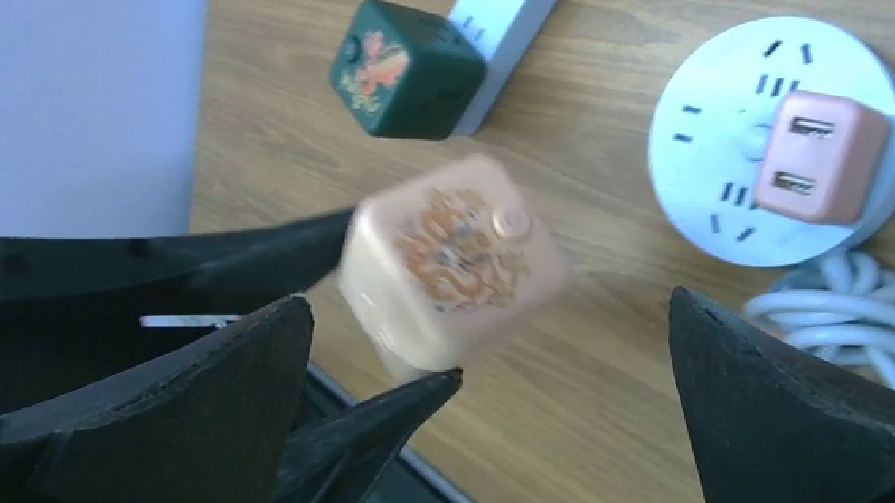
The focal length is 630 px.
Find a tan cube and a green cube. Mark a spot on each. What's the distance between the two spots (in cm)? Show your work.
Tan cube: at (449, 258), depth ≈ 19.1 cm
Green cube: at (406, 73), depth ≈ 31.1 cm
Offset in the image plane ≈ 9.2 cm
Depth offset = 31.1 − 19.1 = 12.0 cm
Distance = √(offset in the image plane² + depth offset²) = √(9.2² + 12.0²) = 15.1 cm
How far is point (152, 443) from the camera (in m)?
0.084
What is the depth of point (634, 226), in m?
0.327
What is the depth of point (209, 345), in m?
0.110
